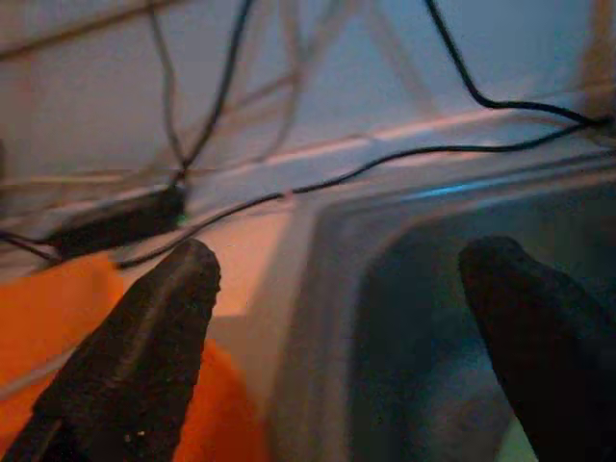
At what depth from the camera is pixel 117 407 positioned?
0.190 feet

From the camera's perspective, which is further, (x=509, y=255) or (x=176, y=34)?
(x=176, y=34)

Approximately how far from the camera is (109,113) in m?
0.381

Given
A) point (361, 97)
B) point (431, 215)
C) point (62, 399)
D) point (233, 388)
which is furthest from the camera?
point (361, 97)

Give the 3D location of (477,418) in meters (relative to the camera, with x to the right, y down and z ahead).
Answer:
(0.131, 0.145, 0.300)

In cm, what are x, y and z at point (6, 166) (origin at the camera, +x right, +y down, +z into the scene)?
(-34.1, -7.3, 43.1)

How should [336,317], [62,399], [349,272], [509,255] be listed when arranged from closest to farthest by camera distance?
[62,399] < [509,255] < [336,317] < [349,272]

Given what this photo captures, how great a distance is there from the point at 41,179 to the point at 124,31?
200 millimetres

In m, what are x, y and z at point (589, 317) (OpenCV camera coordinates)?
(0.047, 0.014, 0.064)

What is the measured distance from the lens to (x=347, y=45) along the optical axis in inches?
13.01

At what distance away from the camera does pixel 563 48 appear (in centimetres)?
31.7

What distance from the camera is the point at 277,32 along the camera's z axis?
0.325 meters

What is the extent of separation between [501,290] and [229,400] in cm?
12.7

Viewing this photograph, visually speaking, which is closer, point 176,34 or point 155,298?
point 155,298

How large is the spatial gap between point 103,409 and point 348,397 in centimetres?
13.5

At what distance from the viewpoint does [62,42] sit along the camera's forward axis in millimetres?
352

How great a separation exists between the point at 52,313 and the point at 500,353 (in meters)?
0.207

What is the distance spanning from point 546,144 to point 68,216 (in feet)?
1.639

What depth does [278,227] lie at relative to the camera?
1.098 ft

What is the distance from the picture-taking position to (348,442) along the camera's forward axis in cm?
15.5

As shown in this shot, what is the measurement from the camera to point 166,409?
0.070 meters

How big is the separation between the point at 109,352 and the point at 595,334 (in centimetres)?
7.8

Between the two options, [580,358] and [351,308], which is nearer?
[580,358]
